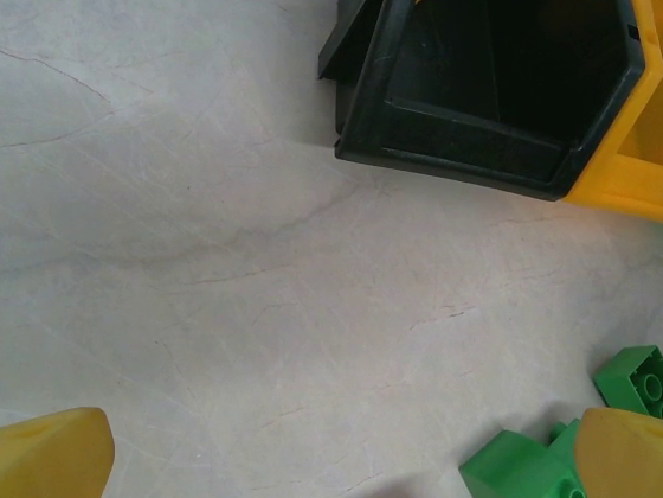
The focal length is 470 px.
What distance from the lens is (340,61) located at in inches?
8.10

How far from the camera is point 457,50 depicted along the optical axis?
26.5cm

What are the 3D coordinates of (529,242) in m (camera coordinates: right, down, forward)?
(0.108, -0.003, 0.251)

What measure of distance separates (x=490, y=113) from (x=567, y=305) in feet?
0.376

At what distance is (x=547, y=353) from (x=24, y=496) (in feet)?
0.752

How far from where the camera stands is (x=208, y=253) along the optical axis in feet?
0.599

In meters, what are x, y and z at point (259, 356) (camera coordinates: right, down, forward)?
(-0.028, 0.041, 0.179)

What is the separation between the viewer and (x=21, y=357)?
0.150 metres

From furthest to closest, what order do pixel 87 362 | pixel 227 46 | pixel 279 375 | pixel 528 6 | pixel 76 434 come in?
pixel 528 6, pixel 227 46, pixel 279 375, pixel 87 362, pixel 76 434

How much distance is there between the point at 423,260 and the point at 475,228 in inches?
1.53

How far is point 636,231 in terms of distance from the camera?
0.952 feet

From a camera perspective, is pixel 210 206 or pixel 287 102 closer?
pixel 210 206

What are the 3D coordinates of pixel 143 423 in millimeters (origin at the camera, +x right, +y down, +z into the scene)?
(-64, 60, 158)

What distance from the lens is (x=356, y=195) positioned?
21.6 centimetres

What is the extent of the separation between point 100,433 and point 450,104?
0.740ft

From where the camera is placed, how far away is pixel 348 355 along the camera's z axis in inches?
7.61

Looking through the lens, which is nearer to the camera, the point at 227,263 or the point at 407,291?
the point at 227,263

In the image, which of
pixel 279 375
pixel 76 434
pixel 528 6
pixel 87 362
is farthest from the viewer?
pixel 528 6

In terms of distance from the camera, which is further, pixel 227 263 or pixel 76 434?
pixel 227 263

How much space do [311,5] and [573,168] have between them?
15.1cm

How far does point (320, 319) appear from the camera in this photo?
19.3 cm

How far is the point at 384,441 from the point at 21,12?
0.721ft

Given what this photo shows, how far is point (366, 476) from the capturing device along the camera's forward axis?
0.182 meters
